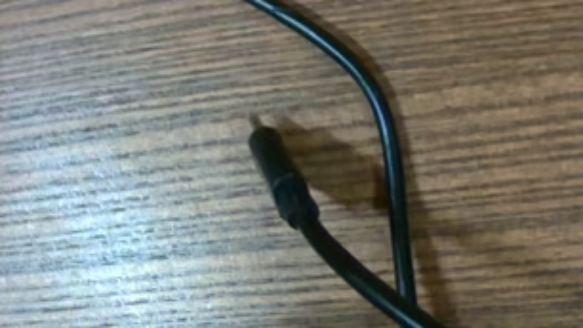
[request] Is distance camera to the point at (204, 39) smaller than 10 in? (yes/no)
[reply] yes
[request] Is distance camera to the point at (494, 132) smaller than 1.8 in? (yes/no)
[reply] no
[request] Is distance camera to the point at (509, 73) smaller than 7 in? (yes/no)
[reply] yes
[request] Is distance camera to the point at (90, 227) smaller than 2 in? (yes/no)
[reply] no
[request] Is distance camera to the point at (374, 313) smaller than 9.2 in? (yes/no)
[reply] yes
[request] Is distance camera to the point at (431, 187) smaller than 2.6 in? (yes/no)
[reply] no
